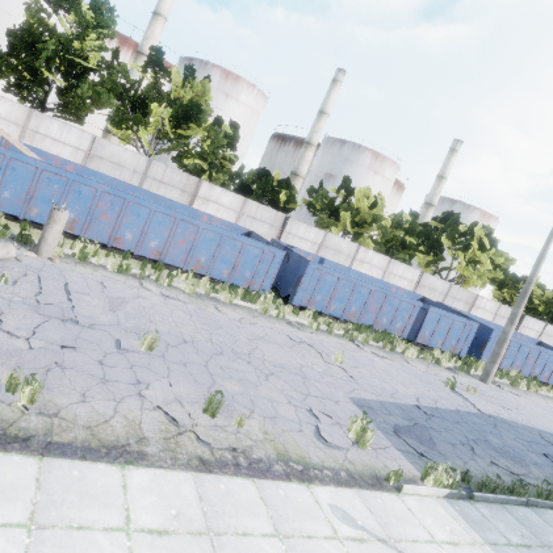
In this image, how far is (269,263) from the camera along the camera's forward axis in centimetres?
1801

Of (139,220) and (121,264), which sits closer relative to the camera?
(121,264)

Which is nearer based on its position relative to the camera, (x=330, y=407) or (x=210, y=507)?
(x=210, y=507)

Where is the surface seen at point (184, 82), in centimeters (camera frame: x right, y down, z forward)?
(-538, -1140, 2312)

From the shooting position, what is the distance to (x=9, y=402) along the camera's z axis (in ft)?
19.5

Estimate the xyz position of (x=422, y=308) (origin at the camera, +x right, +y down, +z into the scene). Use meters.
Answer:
(7.46, 1.46, 22.29)

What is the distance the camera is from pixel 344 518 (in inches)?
271

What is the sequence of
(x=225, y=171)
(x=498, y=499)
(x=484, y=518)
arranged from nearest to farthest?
1. (x=484, y=518)
2. (x=498, y=499)
3. (x=225, y=171)

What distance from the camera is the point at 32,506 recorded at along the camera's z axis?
15.4 ft

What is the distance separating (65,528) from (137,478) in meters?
1.15

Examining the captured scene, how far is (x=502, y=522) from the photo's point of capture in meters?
8.95

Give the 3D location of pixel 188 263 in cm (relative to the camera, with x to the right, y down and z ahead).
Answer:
(-350, -61, 1655)

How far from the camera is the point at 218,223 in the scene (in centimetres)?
2099

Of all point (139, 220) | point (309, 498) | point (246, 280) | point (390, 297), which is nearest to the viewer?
point (309, 498)

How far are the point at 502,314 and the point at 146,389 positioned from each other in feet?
115

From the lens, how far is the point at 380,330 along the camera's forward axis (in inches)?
801

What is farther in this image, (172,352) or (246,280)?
(246,280)

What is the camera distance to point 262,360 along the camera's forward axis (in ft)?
38.0

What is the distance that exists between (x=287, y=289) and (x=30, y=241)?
1089 cm

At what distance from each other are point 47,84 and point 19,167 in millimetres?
9986

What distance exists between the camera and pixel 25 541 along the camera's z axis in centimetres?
433

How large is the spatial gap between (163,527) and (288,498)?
214 centimetres

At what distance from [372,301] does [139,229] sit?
11520 millimetres
